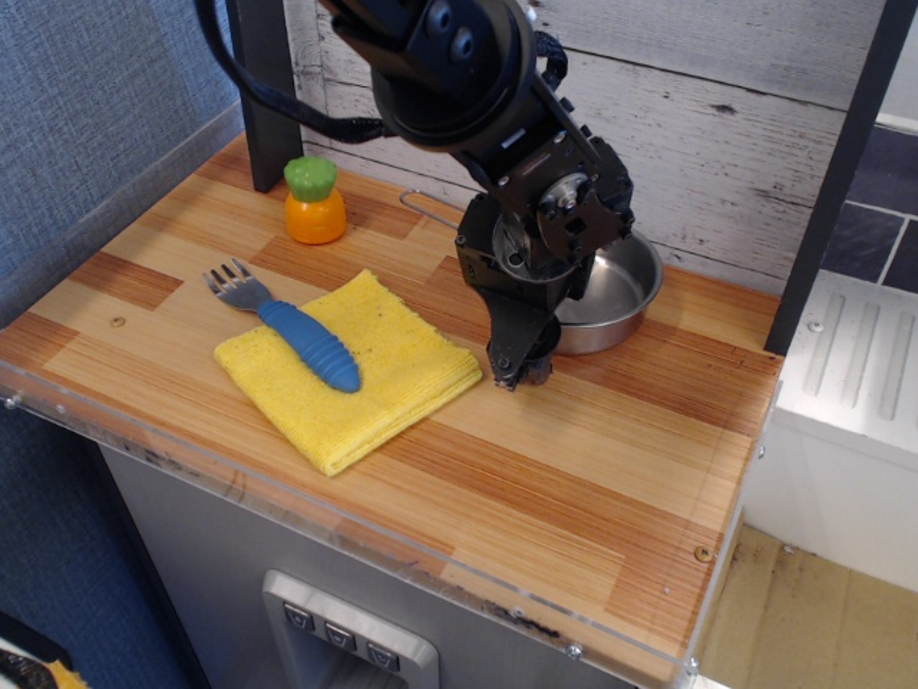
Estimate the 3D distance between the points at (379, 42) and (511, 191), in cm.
8.6
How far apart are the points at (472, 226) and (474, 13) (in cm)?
17.0
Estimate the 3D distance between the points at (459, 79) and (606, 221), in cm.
13.1
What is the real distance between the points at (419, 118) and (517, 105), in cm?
2.7
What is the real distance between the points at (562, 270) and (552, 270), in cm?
0.4
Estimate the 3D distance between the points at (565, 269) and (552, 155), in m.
0.099
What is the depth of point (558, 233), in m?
0.331
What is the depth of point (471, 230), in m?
0.385
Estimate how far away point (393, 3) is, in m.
0.200
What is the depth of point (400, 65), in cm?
21.8
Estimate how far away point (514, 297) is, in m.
0.413
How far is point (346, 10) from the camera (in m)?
0.212
